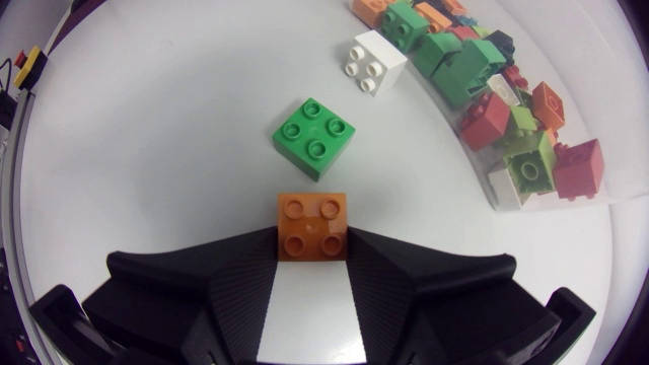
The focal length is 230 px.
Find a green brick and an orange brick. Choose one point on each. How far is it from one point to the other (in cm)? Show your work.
Green brick: at (315, 137), depth ~ 11.6 cm
Orange brick: at (311, 227), depth ~ 9.4 cm
Difference in the image plane ~ 4.1 cm
Depth difference = 11.6 - 9.4 = 2.2 cm
Straight-line distance = sqrt(difference in the image plane**2 + depth difference**2) = sqrt(4.1**2 + 2.2**2) = 4.7 cm
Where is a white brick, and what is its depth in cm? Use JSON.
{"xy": [374, 61], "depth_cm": 12.4}
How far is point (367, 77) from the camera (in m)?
0.139
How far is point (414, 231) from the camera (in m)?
0.124
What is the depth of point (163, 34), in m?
0.163
